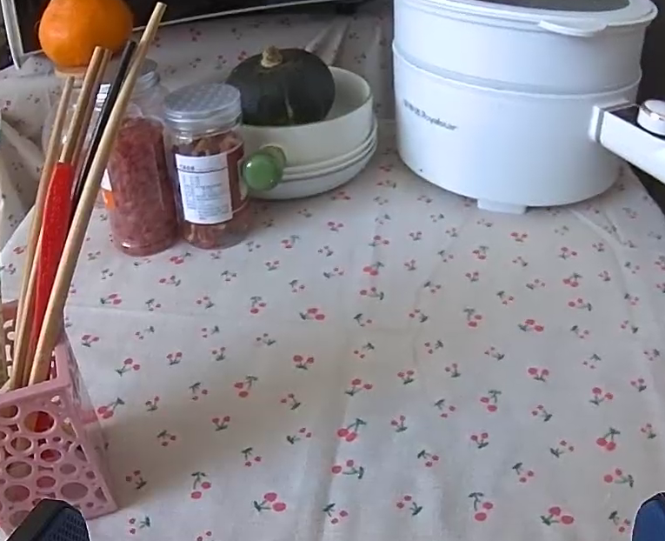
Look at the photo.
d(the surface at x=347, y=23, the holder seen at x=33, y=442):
634 mm
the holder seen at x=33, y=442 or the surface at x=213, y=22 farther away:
the surface at x=213, y=22
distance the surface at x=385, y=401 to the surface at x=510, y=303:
131 mm
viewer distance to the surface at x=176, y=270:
493 mm
